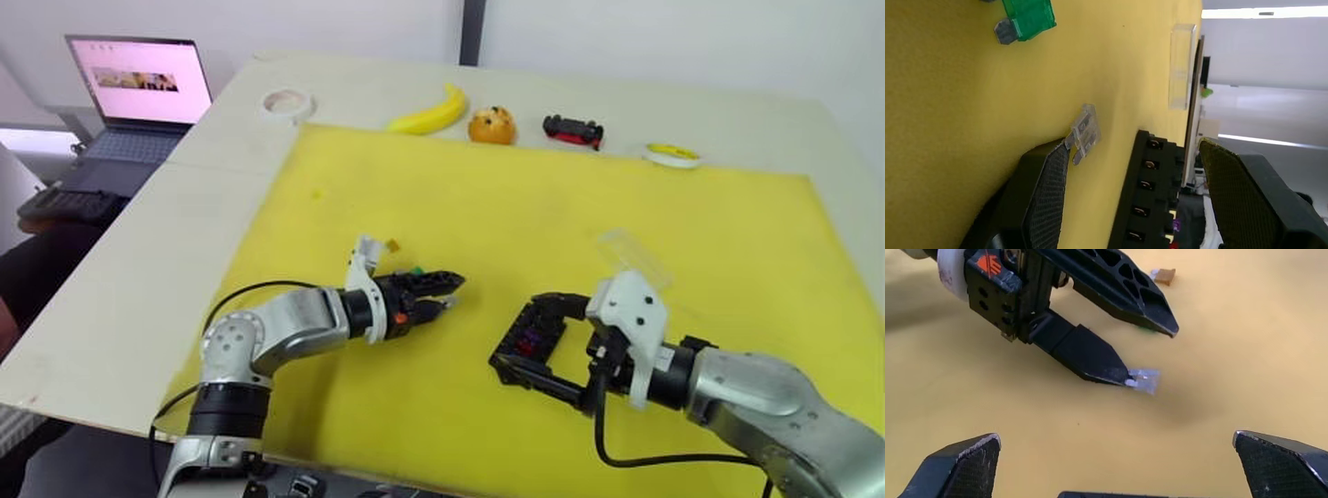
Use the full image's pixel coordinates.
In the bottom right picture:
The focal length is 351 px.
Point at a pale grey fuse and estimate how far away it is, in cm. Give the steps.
Location: (1144, 382)
Edge pixels: (1130, 375), (1157, 383)
Apparent size = sqrt((1157 - 1130)^2 + (383 - 375)^2) = 28 px
Physical size: about 1.7 cm
Distance = focal length * physical size / apparent size = 351 * 1.7 / 28 = 21.3 cm
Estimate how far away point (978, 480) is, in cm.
8.7
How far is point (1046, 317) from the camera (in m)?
0.21
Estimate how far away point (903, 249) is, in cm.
19.3
